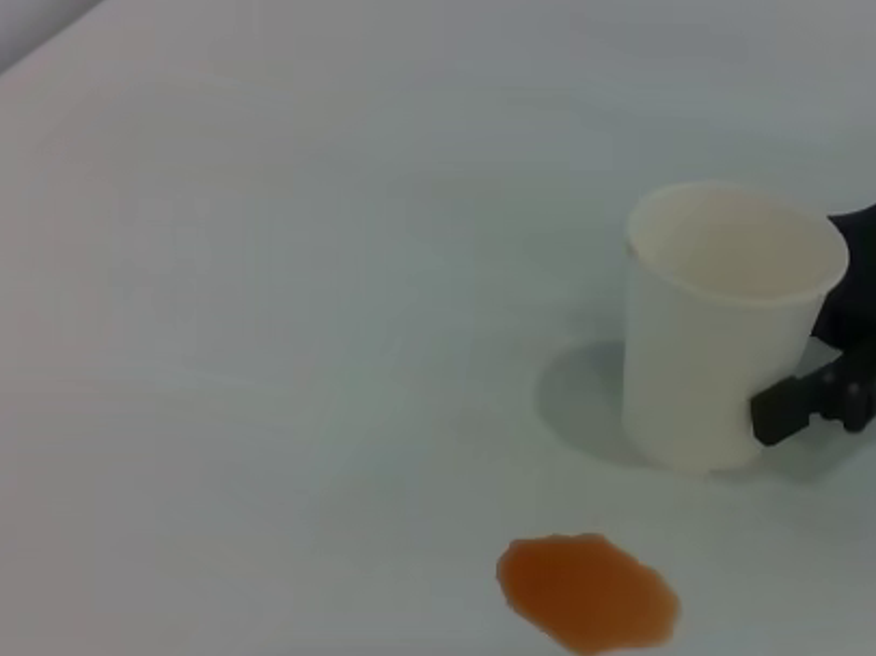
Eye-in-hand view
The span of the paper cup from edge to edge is 2.4 inches.
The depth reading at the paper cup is 16.3 inches.
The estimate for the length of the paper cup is 3.8 inches.
